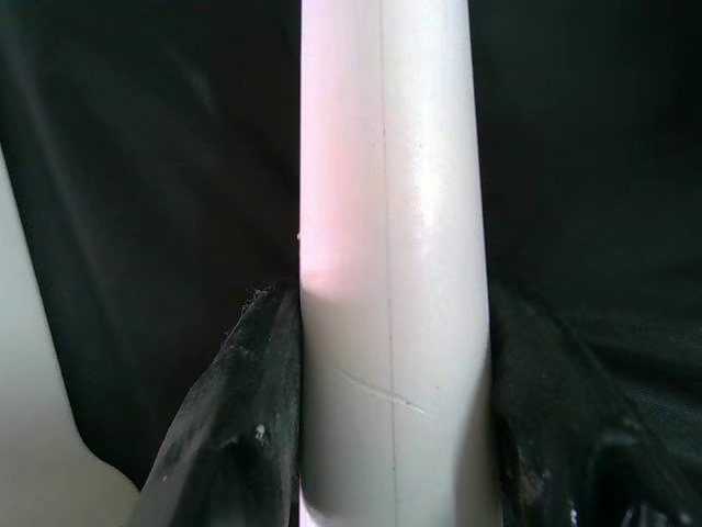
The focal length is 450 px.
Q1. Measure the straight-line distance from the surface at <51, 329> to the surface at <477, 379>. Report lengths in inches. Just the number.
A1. 6.6

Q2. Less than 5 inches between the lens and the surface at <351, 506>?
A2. yes

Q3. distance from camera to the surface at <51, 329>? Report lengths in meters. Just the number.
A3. 0.169

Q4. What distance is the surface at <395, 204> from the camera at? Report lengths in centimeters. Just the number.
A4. 7.4

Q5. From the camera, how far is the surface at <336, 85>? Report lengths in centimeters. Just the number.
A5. 7.9

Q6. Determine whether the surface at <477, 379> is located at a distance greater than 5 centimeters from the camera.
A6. yes

